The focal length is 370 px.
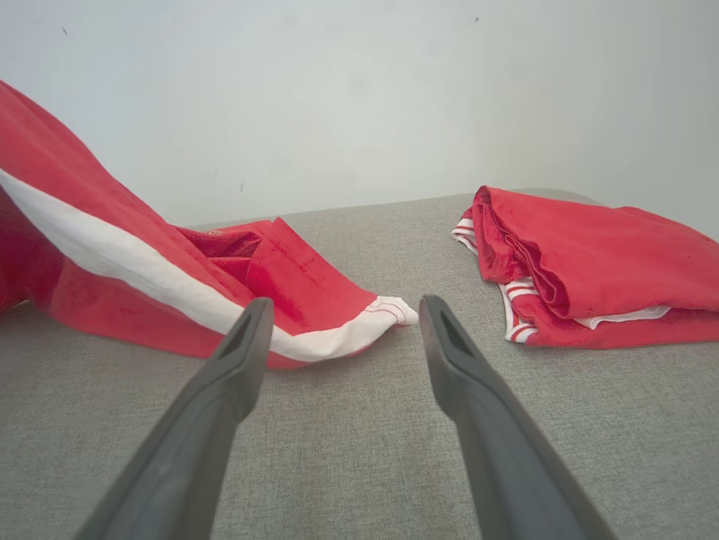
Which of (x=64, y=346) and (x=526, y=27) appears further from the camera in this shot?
(x=526, y=27)

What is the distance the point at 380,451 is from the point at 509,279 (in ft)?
0.53

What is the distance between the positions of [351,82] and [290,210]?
0.22m

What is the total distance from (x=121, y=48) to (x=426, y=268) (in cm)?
54.4

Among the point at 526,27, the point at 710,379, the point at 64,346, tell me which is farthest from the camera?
the point at 526,27

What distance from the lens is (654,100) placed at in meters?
0.61

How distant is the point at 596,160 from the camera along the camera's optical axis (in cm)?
65.3

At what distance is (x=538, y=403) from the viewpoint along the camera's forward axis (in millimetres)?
196

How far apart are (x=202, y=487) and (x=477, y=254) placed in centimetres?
28.1

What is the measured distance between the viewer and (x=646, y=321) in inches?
8.88

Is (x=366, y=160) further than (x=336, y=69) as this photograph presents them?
Yes

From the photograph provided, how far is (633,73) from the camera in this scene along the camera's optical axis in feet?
1.95

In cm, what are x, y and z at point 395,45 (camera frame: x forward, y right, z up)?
(55.4, 5.1, 32.4)

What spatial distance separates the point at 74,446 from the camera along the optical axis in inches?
7.45

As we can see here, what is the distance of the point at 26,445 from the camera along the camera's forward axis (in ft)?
0.63

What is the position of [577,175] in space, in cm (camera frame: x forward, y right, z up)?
(66.3, 38.8, 16.8)

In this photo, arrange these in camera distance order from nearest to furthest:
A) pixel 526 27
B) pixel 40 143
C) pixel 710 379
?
pixel 40 143 → pixel 710 379 → pixel 526 27

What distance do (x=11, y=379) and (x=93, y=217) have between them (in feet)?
0.51

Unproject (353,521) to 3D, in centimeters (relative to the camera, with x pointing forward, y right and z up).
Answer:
(15.4, -0.3, -11.1)

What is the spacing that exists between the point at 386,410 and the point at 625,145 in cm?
69.7

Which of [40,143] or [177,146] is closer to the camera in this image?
[40,143]

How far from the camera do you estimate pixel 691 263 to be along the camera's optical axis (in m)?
0.26

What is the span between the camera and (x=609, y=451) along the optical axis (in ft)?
0.57
